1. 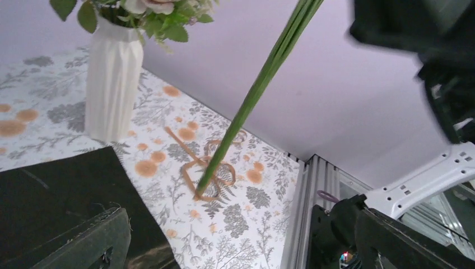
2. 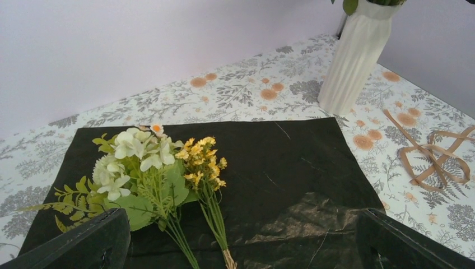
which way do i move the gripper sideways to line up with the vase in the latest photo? Right.
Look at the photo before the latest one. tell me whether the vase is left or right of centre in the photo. Left.
